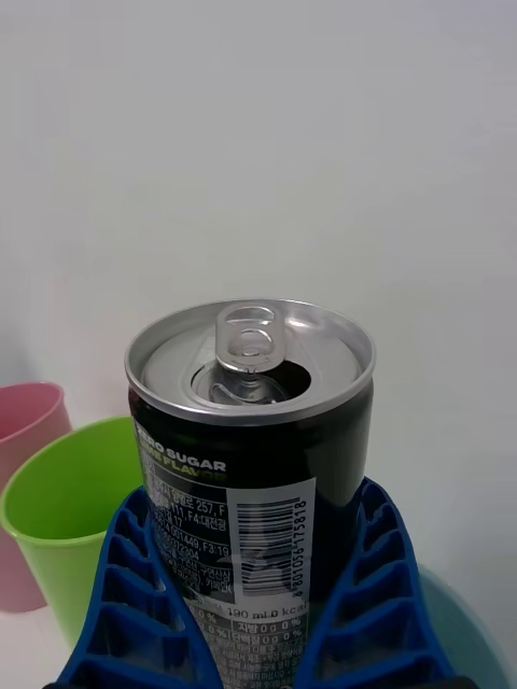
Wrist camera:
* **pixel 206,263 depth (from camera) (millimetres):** 368
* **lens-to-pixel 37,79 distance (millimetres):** 458
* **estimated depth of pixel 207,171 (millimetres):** 332
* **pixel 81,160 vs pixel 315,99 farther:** pixel 81,160
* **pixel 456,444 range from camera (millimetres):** 276
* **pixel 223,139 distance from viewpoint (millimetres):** 311
